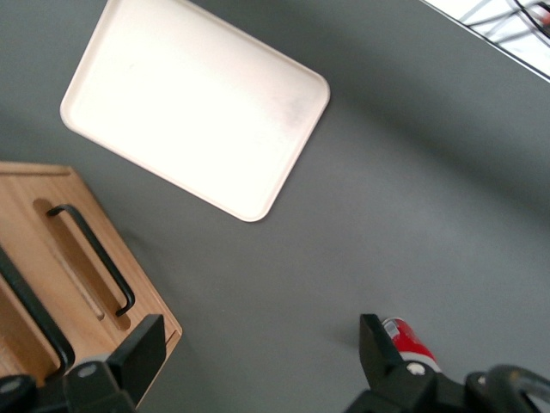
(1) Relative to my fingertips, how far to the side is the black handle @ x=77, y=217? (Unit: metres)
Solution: It comes to 0.257m to the left.
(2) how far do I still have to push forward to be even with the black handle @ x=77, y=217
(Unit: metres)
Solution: Approximately 0.278m.
